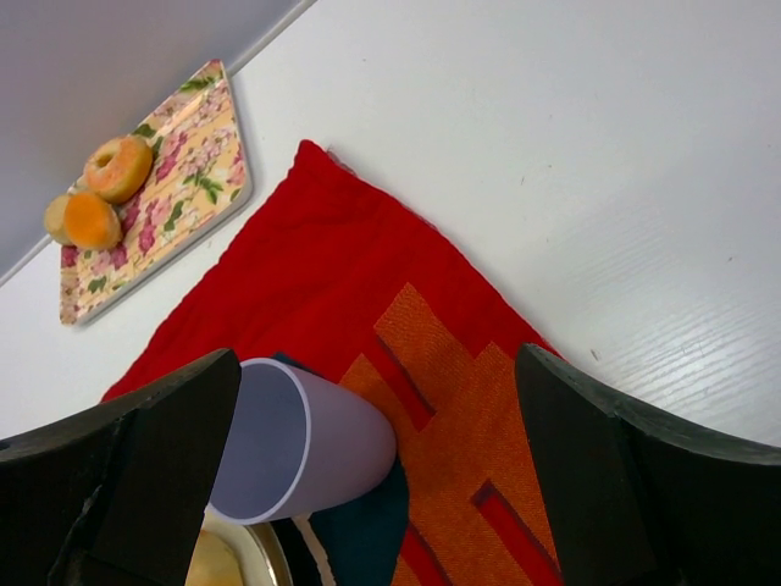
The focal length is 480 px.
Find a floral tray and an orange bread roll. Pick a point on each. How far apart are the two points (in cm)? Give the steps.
Floral tray: pixel (197, 186), depth ≈ 50.2 cm
Orange bread roll: pixel (117, 167), depth ≈ 53.1 cm
Gap in the image plane ≈ 10.5 cm
Depth gap = 53.1 - 50.2 = 2.9 cm
Total distance = sqrt(gap in the image plane^2 + depth gap^2) = sqrt(10.5^2 + 2.9^2) = 10.9 cm
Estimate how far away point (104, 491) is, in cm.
8.3
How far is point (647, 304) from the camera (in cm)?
25.9
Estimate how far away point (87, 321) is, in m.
0.537
